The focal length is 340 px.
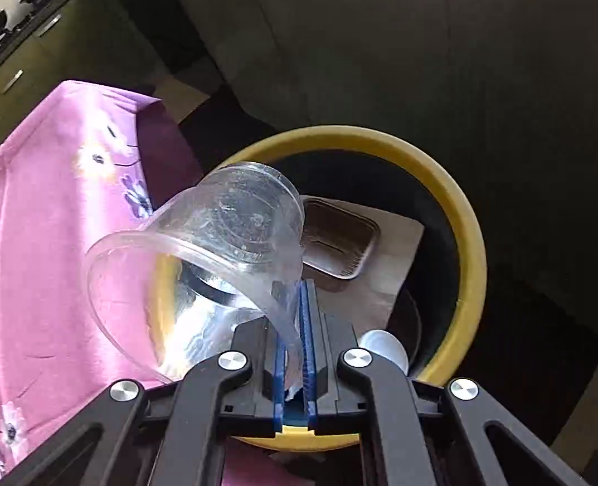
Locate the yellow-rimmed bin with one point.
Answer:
(468, 233)

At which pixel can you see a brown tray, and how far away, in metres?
[340,247], 0.263 metres

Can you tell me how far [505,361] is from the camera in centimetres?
65.7

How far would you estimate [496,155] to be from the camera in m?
0.464

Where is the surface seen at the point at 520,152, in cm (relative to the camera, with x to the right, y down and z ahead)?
(32.7, -12.4, 41.7)

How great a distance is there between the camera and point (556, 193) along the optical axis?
41.3 cm

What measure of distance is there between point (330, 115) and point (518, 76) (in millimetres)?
505

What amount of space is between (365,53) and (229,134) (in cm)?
82.8

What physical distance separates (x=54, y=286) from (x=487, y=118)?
0.547m

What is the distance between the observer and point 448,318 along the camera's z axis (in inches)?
7.77

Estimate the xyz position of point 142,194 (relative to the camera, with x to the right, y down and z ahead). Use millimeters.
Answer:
(-166, -49, 338)

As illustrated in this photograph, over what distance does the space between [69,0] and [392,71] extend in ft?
5.282

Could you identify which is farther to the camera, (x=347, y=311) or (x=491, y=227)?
(x=491, y=227)

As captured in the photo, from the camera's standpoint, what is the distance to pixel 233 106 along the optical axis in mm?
1296

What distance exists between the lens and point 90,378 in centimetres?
17.2

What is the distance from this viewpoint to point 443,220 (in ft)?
0.720

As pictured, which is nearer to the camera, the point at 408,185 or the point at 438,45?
the point at 408,185

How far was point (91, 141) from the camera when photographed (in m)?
0.294

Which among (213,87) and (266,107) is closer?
(266,107)
